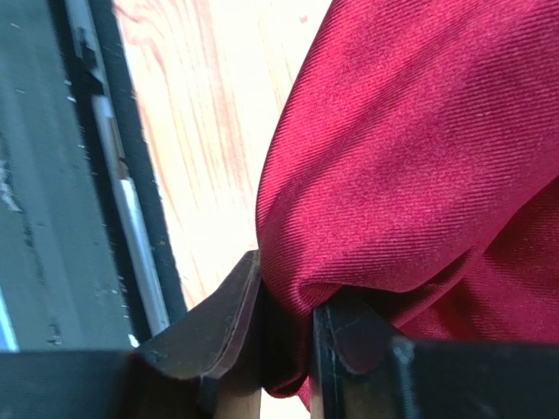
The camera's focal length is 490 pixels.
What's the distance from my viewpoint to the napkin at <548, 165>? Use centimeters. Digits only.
9.2
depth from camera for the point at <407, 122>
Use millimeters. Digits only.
94
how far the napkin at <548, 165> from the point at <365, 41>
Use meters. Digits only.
0.044
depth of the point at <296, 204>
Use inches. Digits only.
4.3
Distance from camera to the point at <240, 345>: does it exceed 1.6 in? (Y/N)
Y.
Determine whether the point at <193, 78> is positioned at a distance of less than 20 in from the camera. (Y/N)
Y.
